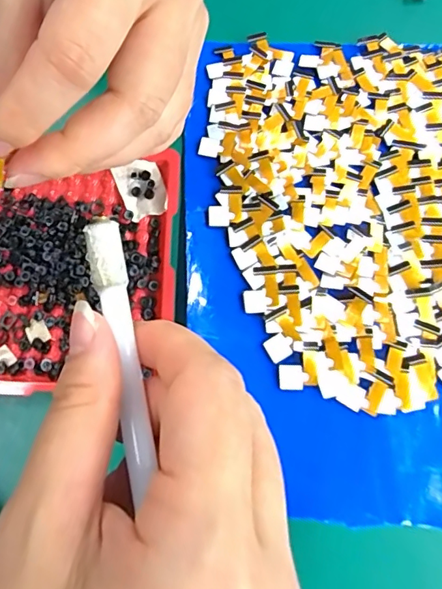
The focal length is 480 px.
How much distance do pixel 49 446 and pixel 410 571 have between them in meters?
0.141

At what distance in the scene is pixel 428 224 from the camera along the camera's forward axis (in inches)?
8.31

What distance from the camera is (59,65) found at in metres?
0.098

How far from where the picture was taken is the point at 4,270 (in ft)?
0.634

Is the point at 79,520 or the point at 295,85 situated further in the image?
the point at 295,85

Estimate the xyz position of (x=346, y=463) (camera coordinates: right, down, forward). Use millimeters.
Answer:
(43, 55, 205)

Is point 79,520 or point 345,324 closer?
point 79,520

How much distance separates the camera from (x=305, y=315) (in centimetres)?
20.6

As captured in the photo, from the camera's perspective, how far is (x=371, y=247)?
0.688 ft

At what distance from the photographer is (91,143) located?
123 millimetres

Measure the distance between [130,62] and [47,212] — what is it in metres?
0.095

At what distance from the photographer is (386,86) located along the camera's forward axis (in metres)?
0.215

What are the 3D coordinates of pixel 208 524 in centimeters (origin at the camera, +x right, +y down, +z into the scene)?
(-0.3, 4.0, 10.6)

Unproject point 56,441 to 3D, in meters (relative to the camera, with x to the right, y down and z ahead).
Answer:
(-0.040, 0.032, 0.123)

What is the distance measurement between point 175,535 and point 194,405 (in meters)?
0.024

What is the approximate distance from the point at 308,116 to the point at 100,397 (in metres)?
0.152

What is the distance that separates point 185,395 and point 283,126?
0.137 m

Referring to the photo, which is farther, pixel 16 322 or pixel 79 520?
pixel 16 322

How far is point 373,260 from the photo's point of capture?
209 mm

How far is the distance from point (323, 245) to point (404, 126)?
0.068m

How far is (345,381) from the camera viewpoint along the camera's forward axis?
0.673ft
